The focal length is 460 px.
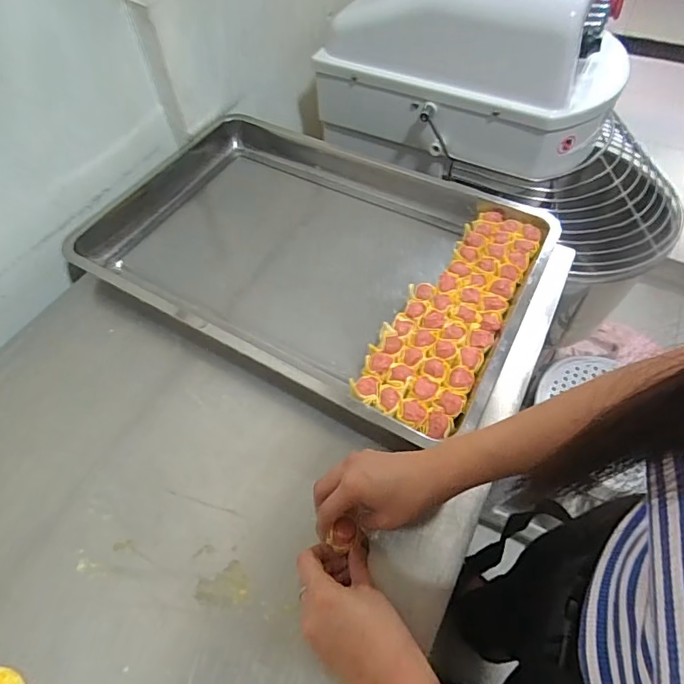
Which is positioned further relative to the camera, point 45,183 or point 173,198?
point 173,198

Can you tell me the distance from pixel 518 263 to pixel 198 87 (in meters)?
0.59

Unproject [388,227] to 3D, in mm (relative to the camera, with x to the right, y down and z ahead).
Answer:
(71, -176, 699)

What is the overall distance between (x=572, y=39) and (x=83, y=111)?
700 mm

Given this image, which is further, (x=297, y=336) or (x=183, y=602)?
(x=297, y=336)

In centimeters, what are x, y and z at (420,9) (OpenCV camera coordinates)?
(12.1, -50.9, 67.9)

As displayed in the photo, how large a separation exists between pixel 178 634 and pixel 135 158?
0.64 meters

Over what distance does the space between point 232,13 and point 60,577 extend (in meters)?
0.81

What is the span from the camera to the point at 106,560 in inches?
18.01

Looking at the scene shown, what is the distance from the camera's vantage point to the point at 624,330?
57.45 inches

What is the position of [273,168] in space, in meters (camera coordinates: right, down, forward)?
(-0.118, -0.299, 0.778)

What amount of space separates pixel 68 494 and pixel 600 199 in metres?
0.91

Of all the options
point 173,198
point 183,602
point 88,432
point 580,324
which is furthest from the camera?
point 580,324

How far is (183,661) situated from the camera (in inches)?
16.32

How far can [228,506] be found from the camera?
48.2 centimetres

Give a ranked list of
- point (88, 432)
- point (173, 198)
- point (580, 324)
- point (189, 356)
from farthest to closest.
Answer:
point (580, 324) → point (173, 198) → point (189, 356) → point (88, 432)

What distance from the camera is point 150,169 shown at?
2.415ft

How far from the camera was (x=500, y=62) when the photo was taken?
0.69 metres

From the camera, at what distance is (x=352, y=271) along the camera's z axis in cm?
67.0

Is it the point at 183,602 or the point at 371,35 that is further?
the point at 371,35

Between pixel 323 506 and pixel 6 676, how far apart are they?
302 millimetres

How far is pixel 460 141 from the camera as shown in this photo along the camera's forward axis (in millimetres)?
797

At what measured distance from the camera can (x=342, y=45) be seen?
2.560ft
